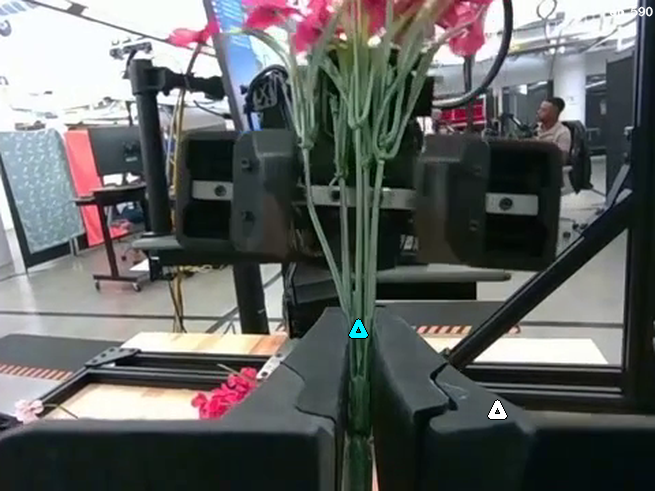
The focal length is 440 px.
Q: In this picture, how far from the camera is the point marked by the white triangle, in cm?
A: Around 6.0 cm
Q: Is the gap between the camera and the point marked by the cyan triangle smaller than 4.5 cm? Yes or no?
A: No
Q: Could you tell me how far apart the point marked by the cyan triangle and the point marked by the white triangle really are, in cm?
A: Around 3.8 cm
